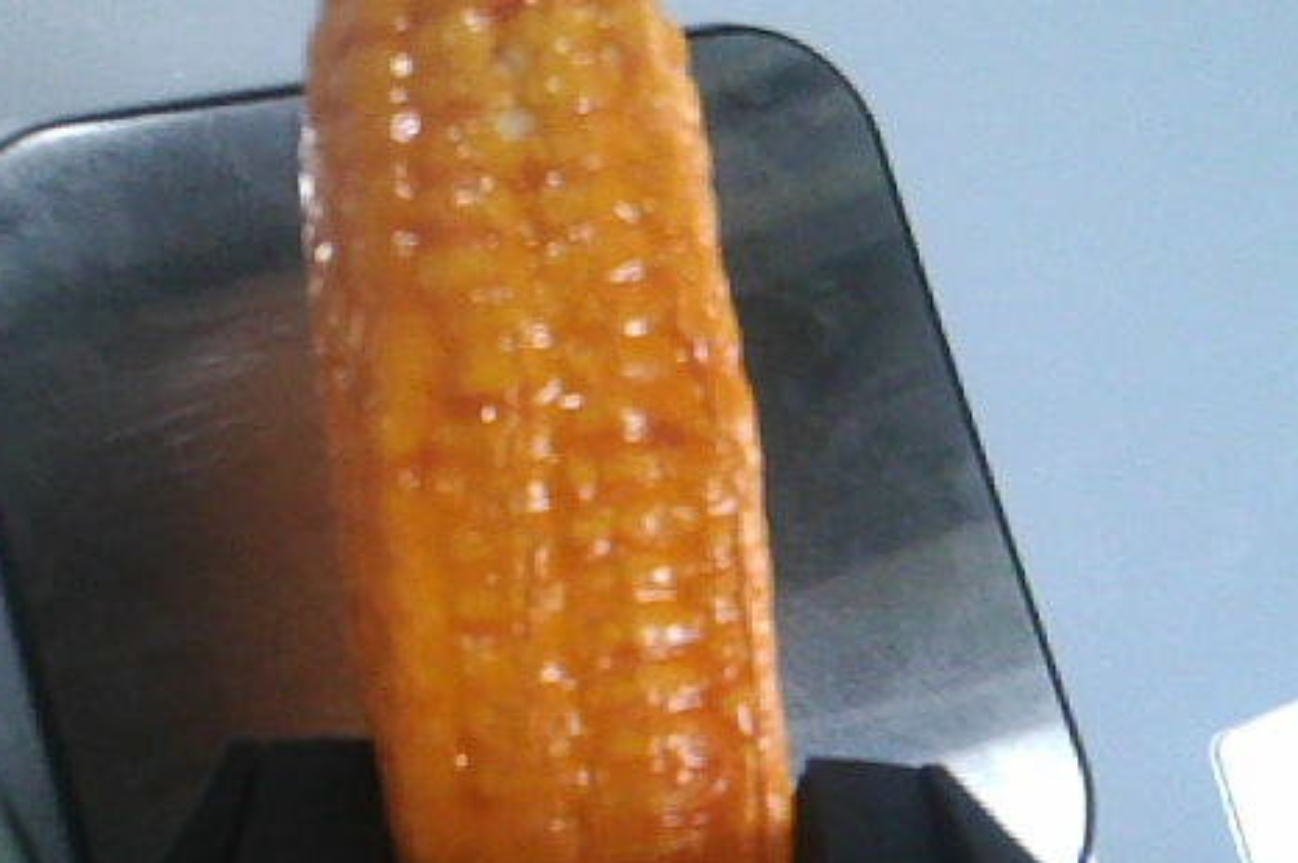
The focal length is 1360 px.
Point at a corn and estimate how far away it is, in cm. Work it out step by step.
Location: (541, 413)
Edges: (354, 611), (767, 573)
Size in pixels = √((767 - 354)² + (611 - 573)²) = 415 px
True size ≈ 3.1 cm
Depth = focal length · true size / size in pixels = 1360 · 3.1 / 415 = 10.2 cm
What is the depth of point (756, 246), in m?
0.201
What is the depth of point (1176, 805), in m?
0.259
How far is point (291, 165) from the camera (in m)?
0.176
